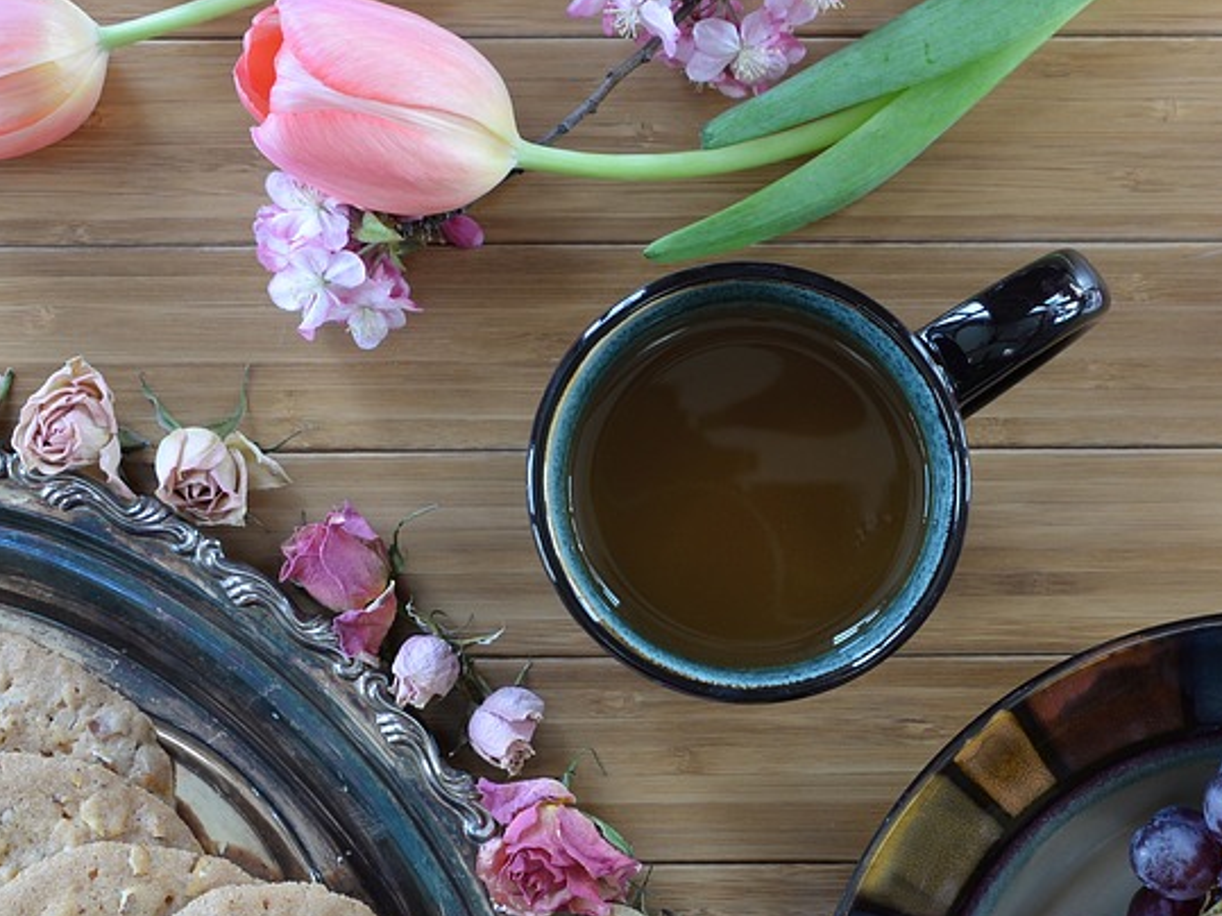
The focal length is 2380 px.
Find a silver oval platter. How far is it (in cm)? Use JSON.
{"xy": [236, 781], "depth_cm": 55.1}
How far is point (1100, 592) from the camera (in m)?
0.554
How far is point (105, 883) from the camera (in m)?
0.527
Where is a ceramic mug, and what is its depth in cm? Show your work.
Pixel: (776, 468)
Edges: (561, 588), (1100, 282)
Size in the image = sqrt((1100 - 561)^2 + (588 - 282)^2) = 620 px
Actual size: about 13.4 cm
Depth = focal length * actual size / size in the image = 2380 * 13.4 / 620 = 51.4 cm
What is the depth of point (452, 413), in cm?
55.2
